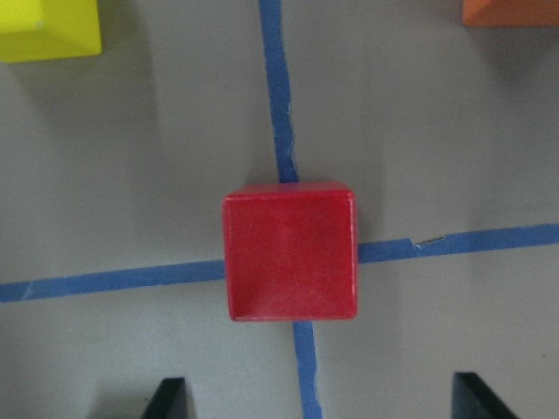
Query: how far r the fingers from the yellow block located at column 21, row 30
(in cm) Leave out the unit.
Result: 16.5
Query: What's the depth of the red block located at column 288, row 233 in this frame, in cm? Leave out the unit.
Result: 16.2
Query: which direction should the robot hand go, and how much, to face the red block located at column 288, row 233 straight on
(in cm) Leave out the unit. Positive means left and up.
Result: 1.0, 5.5
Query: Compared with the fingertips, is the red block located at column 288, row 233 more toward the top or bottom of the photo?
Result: top
